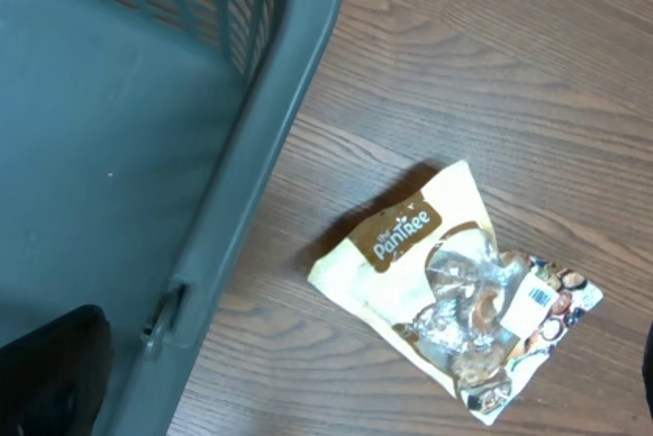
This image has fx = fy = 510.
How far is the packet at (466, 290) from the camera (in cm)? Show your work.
Physical size: about 19.6 cm
Opposite edges: (379, 214), (546, 360)
Size in pixels = sqrt((546 - 379)^2 + (360 - 214)^2) = 222 px
Distance = focal length * physical size / size in pixels = 510 * 19.6 / 222 = 45.0 cm
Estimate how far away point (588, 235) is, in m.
0.470
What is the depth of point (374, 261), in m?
0.408
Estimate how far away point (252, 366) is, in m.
0.415
